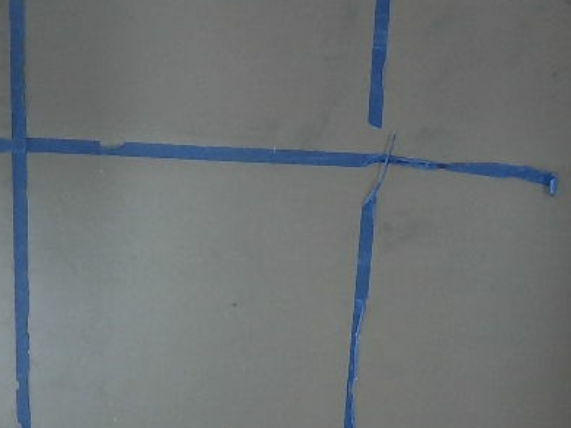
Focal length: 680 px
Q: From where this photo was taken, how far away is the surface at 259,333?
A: 0.50 m or so.
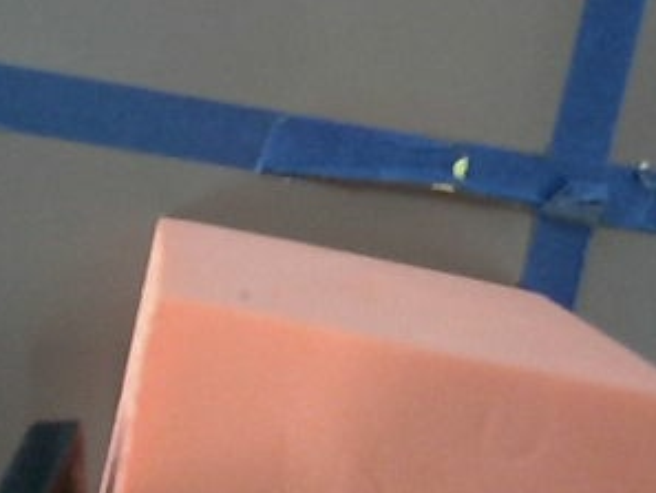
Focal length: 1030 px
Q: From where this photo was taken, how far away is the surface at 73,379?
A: 0.16 m or so.
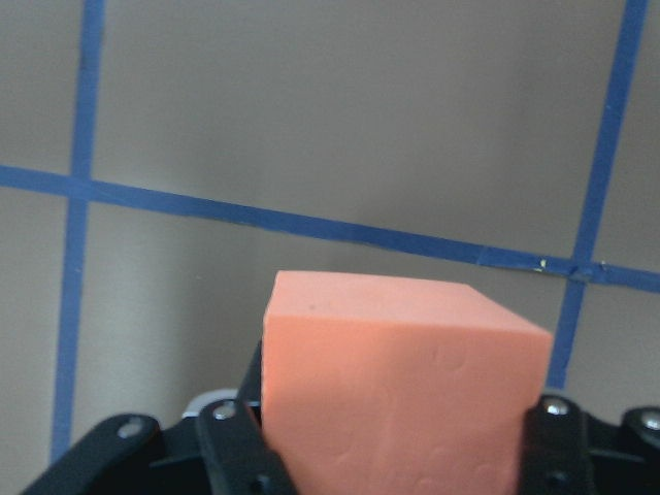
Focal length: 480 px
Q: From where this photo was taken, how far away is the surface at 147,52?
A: 0.23 m or so.
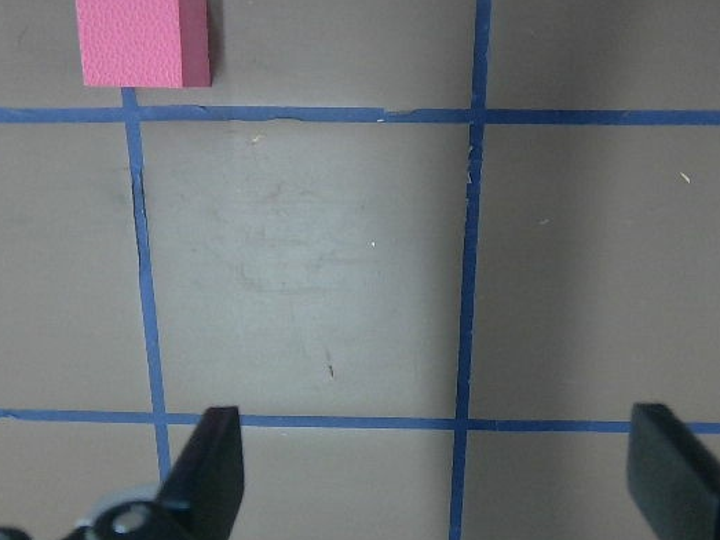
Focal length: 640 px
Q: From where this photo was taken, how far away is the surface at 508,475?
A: 0.52 m or so.
